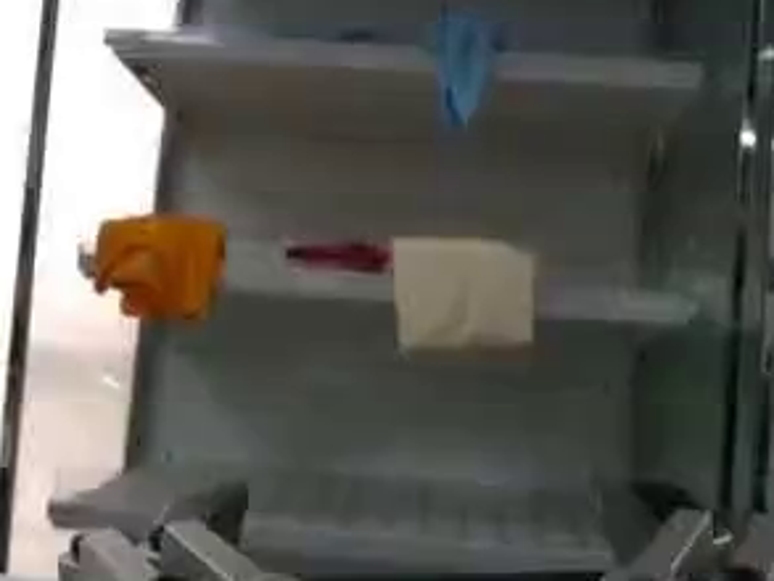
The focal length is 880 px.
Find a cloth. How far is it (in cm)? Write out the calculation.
Pixel: (463, 275)
Edges: (394, 293), (532, 293)
Apparent span = 532 - 394 = 138 px
Real span ≈ 19.2 cm
Distance from the camera = focal length * real span / apparent span = 880 * 19.2 / 138 = 122.4 cm
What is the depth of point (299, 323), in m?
1.605
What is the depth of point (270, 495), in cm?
139.0
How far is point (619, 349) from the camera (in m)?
1.570
